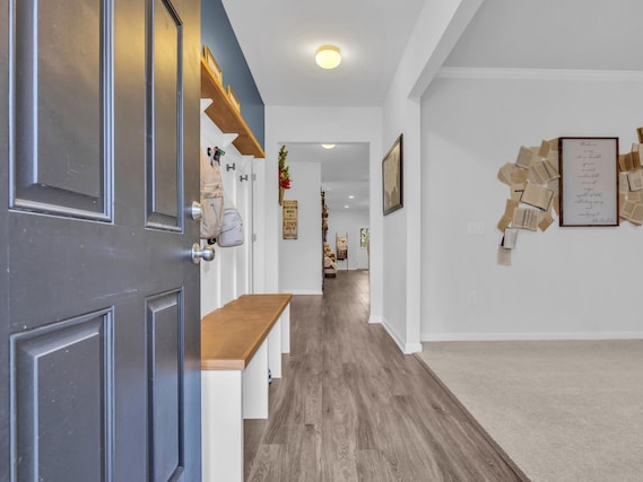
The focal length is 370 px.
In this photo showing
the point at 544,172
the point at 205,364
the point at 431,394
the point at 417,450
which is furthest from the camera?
the point at 544,172

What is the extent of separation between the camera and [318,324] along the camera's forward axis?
4089 mm

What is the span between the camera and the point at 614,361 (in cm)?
267

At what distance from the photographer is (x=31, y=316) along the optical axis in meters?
0.48

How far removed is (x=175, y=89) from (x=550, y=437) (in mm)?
1967

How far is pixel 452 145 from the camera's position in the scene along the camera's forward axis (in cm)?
331

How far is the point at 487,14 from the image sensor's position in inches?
99.3

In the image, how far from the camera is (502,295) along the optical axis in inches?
130

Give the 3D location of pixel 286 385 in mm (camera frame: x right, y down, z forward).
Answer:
(-215, 894, 2295)

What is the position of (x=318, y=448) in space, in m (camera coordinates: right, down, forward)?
(-0.01, 0.89, 1.58)

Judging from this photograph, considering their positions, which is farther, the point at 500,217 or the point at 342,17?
the point at 500,217

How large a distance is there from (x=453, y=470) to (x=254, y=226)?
10.3ft

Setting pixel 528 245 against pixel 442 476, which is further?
pixel 528 245

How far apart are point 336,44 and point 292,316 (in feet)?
9.97

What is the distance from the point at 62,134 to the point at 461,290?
327cm

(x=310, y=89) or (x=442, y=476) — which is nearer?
(x=442, y=476)

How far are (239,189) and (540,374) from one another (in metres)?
2.60

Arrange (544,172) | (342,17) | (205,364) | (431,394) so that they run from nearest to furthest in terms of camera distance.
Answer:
(205,364)
(431,394)
(342,17)
(544,172)

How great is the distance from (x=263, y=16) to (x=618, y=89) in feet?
10.7

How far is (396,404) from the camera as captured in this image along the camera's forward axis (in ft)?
6.53

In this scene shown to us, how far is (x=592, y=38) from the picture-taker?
9.31ft

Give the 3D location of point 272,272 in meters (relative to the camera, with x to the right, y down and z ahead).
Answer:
(-0.56, 0.37, 4.31)

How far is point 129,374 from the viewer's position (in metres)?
0.71
